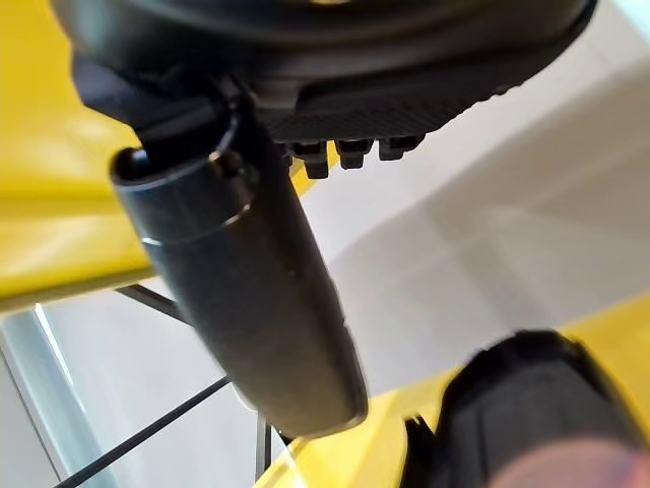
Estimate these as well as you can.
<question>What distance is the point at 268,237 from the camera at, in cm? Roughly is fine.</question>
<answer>6cm.</answer>
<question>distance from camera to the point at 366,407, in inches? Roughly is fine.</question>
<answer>4in.</answer>
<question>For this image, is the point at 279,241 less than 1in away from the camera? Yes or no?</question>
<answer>No.</answer>
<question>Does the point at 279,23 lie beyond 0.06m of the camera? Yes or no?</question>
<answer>No.</answer>
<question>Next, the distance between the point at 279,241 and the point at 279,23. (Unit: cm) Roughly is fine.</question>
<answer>4cm.</answer>
